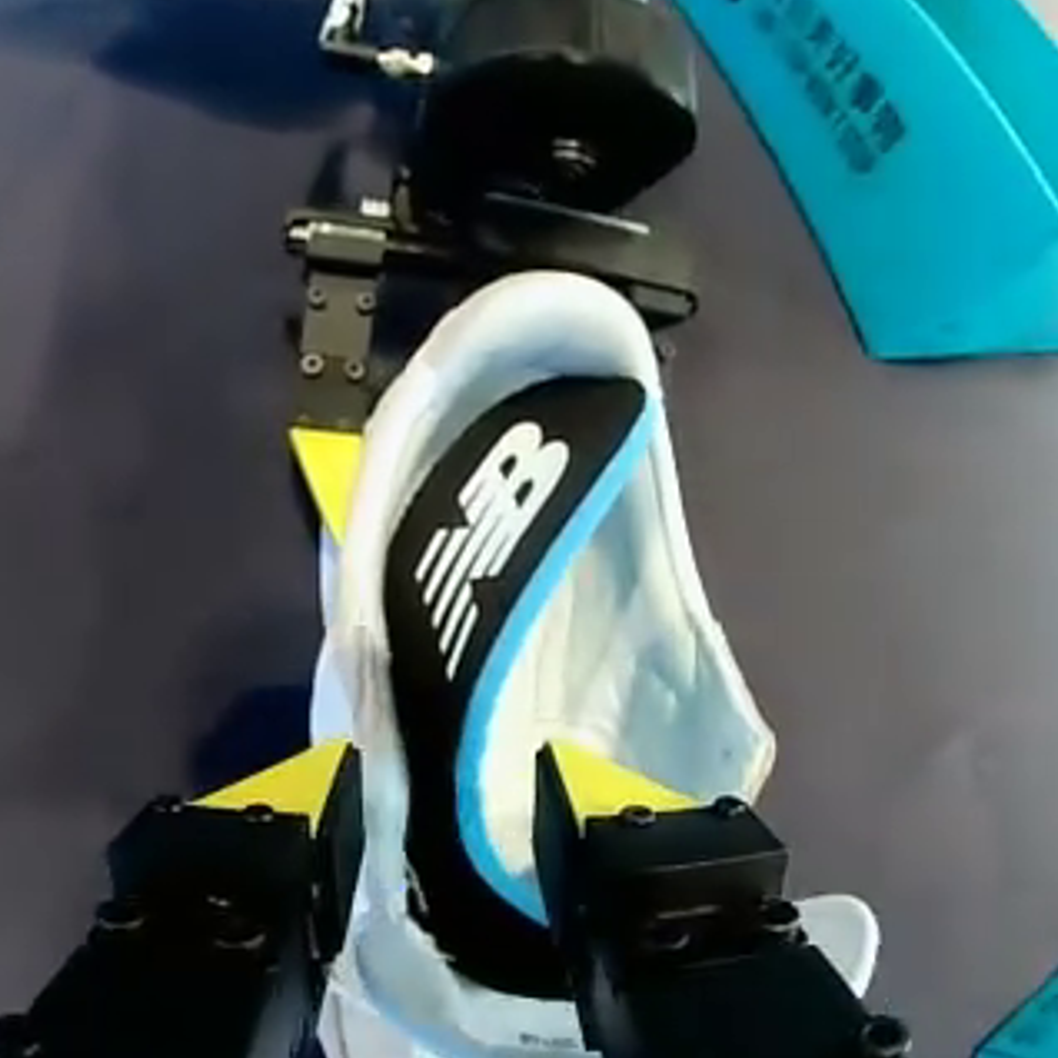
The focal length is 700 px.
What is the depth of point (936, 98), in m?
0.227
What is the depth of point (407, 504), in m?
0.168
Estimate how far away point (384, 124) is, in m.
0.298
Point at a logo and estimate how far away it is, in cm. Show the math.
Position in the image: (514, 484)
Edges: (433, 624), (538, 427)
Span in pixels = √((538 - 433)² + (624 - 427)²) = 223 px
Real span ≈ 4.9 cm
Distance = focal length · real span / span in pixels = 700 · 4.9 / 223 = 15.4 cm
